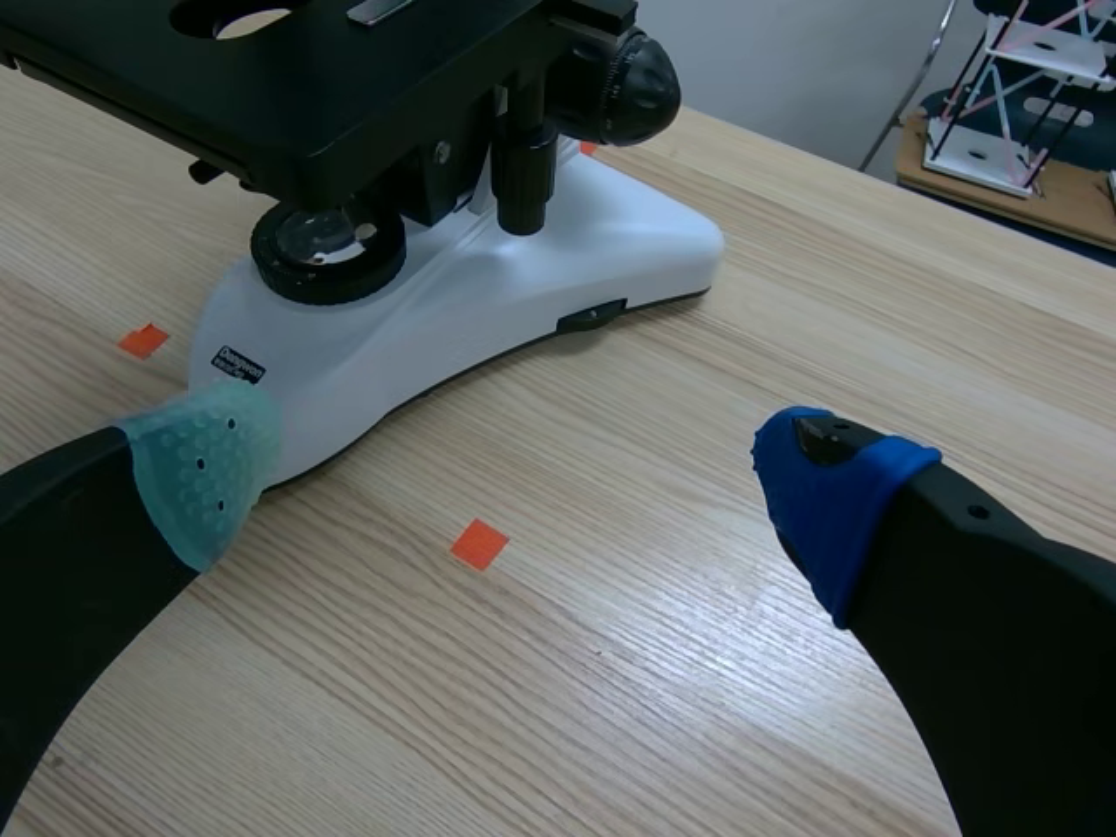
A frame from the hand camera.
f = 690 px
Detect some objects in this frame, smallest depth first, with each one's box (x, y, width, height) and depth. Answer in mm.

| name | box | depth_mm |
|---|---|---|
| orange tape square | [452, 520, 57, 50] | 306 |
| orange tape square | [119, 323, 50, 36] | 357 |

